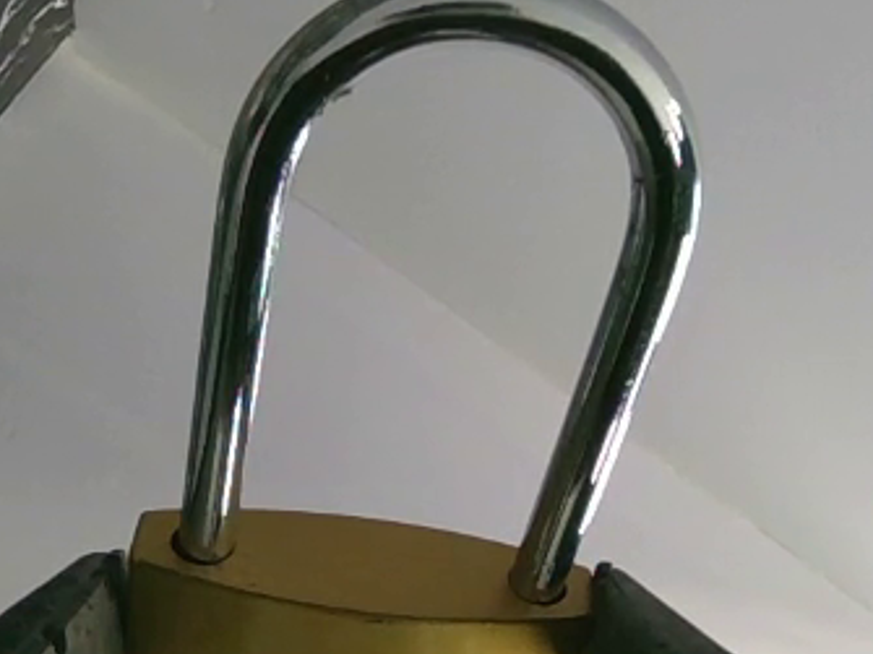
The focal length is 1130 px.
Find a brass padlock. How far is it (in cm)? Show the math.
Pixel: (355, 644)
Edges: (201, 350), (616, 451)
Apparent span = √((616 - 201)² + (451 - 350)²) = 427 px
Real span ≈ 4.8 cm
Distance from the camera = focal length × real span / apparent span = 1130 × 4.8 / 427 = 12.7 cm
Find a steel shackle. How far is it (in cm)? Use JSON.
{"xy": [457, 1], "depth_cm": 10.0}
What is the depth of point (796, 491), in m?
0.93
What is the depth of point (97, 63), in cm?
93.1
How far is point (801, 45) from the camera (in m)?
0.57
